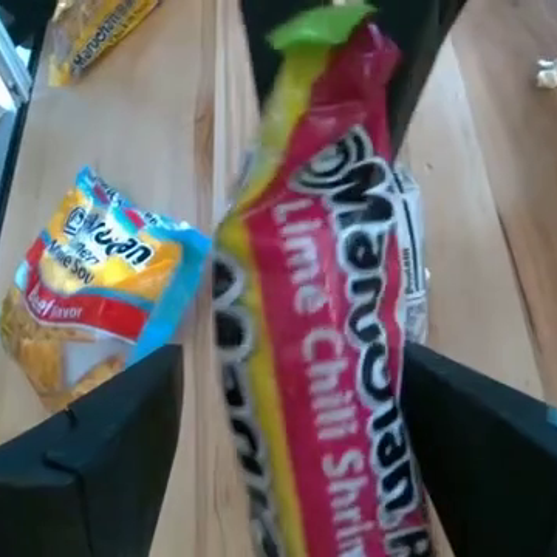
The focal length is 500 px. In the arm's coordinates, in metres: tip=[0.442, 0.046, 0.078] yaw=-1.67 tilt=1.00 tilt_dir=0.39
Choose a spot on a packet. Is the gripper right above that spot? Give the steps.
Packet: at (338, 310)
Where the gripper would land: (424, 428)
Error right in the picture: about 0.021 m (measured parallel to the ground, though from here the point appears left of the landing spot)
Error up in the picture: about -0.001 m
Picture right, in the arm's axes = (cos(yaw), sin(yaw)) = (cos(-1.67), sin(-1.67)) = (-0.099, -0.995)
Picture up, in the arm's axes = (-sin(yaw), cos(yaw)) = (0.995, -0.099)
Move = error right * picture right + error up * picture up = 0.021 * (-0.099, -0.995) + (-0.001) * (0.995, -0.099) = (-0.003, -0.021) m
Goal = tip + move = (0.442, 0.046) + (-0.003, -0.021) = (0.439, 0.025) m
Distance to move = sqrt((-0.003)^2 + (-0.021)^2) = 0.021 m
Lined up (within 0.02 m)? 0.021 >= 0.02, so no
